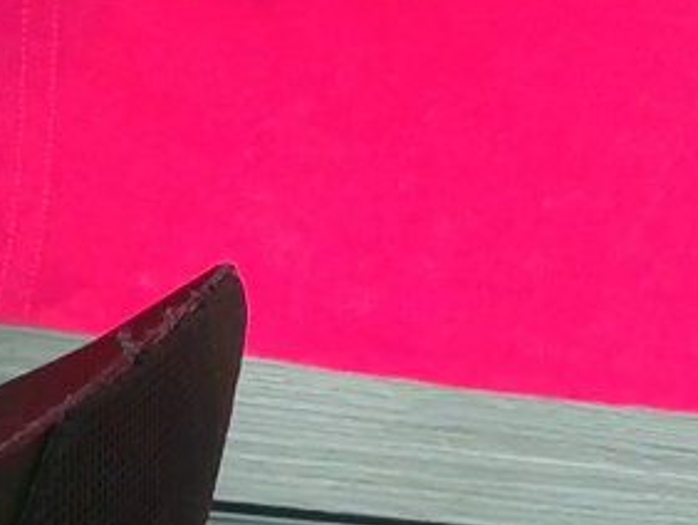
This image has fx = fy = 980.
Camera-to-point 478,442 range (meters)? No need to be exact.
Around 0.32 m.
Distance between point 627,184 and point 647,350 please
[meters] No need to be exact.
About 0.06 m, straight-line.
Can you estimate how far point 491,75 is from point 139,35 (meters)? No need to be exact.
My estimate is 0.09 m.
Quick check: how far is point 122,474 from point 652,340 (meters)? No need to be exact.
About 0.23 m, straight-line.
